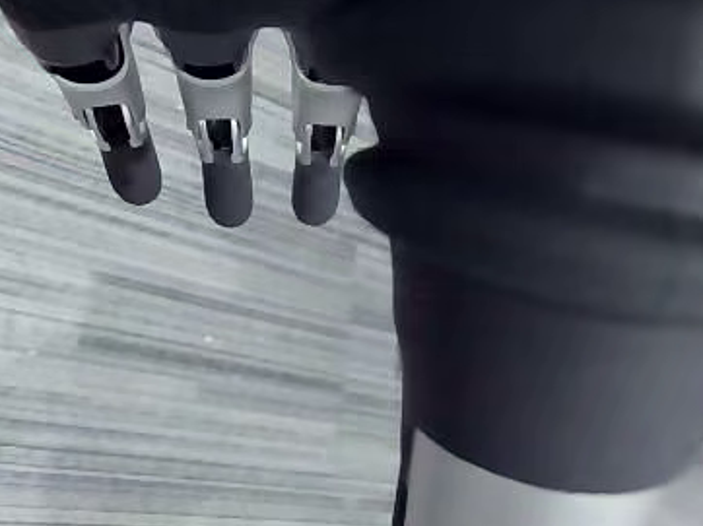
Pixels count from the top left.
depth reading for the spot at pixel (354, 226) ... 0.801 m
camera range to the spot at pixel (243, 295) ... 0.686 m
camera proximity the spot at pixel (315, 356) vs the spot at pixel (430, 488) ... The spot at pixel (430, 488)
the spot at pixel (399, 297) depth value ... 0.071 m
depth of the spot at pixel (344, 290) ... 0.771 m
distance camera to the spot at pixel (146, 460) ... 0.591 m
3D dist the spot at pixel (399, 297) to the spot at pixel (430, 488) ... 0.026 m
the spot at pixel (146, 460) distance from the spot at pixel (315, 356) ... 0.231 m
